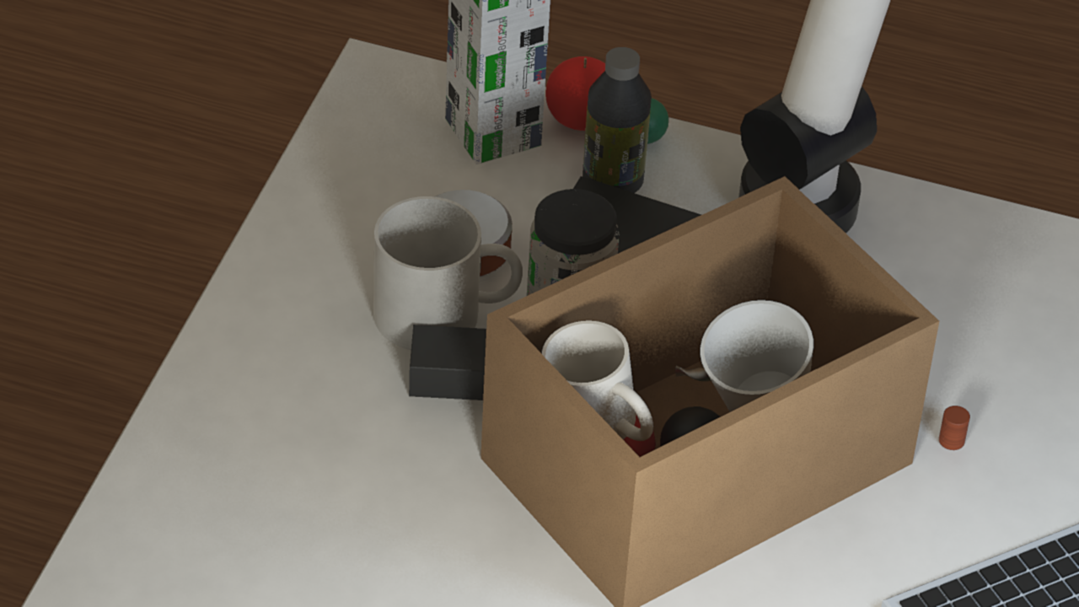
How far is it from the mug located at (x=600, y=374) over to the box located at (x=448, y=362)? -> approximately 0.15 meters
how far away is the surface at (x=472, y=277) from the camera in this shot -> approximately 2.68 meters
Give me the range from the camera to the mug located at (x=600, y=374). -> approximately 2.57 meters
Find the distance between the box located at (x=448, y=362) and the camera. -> approximately 2.66 meters
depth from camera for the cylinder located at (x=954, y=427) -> approximately 2.64 meters
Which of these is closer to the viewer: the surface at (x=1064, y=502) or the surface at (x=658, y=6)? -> the surface at (x=1064, y=502)
